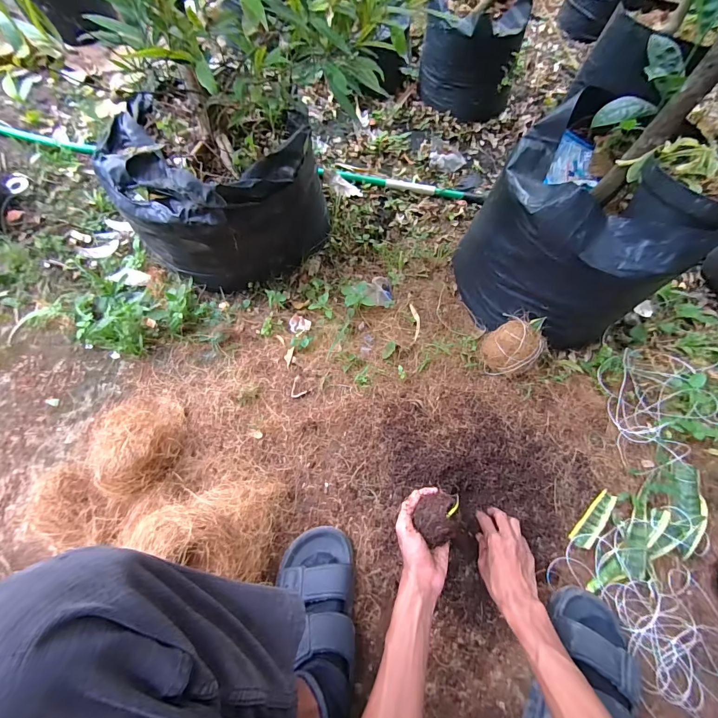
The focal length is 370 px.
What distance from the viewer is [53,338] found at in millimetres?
712

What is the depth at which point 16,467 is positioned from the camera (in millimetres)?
605

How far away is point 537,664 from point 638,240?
55.8 cm

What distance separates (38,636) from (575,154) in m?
0.902

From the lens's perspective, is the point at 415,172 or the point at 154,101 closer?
the point at 154,101

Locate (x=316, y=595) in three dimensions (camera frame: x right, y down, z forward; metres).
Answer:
(-0.058, 0.317, 0.495)

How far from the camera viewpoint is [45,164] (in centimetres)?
97.6

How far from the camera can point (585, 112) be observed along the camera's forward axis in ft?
2.038

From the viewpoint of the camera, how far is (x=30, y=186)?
0.927 metres

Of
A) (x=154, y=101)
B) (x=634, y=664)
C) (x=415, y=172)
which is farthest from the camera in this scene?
(x=415, y=172)

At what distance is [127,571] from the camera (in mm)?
233

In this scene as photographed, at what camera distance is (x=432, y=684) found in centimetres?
50.6

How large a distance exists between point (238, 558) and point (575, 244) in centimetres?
63.7

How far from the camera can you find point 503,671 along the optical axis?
51.8 cm

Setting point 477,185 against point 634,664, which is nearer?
point 634,664

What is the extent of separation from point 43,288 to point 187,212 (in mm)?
455

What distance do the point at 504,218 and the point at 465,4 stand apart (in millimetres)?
844

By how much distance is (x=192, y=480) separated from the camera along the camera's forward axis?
0.570 metres

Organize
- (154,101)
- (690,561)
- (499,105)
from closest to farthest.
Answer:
(690,561)
(154,101)
(499,105)

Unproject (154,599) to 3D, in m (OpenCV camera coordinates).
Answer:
(-0.131, 0.154, 0.236)

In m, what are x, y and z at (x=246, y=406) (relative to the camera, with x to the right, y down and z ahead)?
(-0.195, 0.082, 0.642)

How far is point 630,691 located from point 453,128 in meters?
1.276

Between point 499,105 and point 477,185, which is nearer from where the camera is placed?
point 477,185
